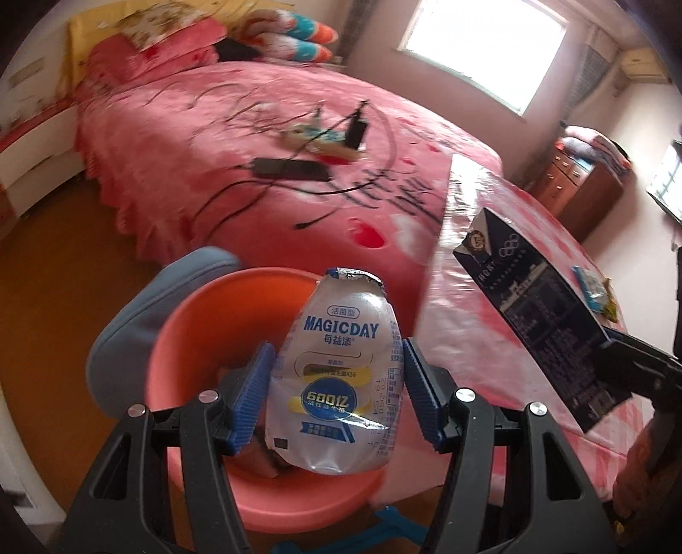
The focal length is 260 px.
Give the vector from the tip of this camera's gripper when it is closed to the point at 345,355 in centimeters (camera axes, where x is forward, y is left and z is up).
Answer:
(-2.6, -0.4, 0.3)

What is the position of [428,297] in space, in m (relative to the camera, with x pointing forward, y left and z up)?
(0.197, -0.072, -0.015)

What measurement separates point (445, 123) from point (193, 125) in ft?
4.692

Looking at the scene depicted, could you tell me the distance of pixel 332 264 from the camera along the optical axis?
1.023 feet

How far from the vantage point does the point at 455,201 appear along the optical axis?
12.89 inches

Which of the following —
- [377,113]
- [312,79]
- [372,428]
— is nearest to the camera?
[372,428]

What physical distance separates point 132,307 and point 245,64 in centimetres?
159.2

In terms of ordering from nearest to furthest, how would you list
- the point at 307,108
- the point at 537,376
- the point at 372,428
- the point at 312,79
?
1. the point at 372,428
2. the point at 537,376
3. the point at 307,108
4. the point at 312,79

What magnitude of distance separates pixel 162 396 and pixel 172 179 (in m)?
0.392

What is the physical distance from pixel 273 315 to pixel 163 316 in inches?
4.76

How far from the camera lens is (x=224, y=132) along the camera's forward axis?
1.506 ft

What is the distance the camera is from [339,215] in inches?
13.92

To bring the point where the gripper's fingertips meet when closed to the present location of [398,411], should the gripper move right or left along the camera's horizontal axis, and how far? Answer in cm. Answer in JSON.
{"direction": "right", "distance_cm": 2.6}

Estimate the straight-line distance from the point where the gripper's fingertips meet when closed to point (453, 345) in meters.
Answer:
0.087

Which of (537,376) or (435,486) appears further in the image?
(537,376)

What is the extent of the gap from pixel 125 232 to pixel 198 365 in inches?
23.08

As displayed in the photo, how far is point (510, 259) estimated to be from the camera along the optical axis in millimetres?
102

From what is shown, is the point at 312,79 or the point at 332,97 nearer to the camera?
the point at 332,97

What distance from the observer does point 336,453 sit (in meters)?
0.080

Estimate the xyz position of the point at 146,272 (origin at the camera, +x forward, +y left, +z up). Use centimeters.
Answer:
(73.2, 66.0, 2.2)

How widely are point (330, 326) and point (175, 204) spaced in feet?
1.339

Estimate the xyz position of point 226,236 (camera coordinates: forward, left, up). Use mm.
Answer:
(338, 155, 58)

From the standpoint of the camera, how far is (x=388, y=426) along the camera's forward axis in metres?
0.089

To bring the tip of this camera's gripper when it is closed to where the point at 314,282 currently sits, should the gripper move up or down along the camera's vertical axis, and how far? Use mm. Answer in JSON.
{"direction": "up", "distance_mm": 31}

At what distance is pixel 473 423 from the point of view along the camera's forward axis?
0.060 meters

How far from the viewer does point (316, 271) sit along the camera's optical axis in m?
0.314

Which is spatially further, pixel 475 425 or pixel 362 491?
pixel 362 491
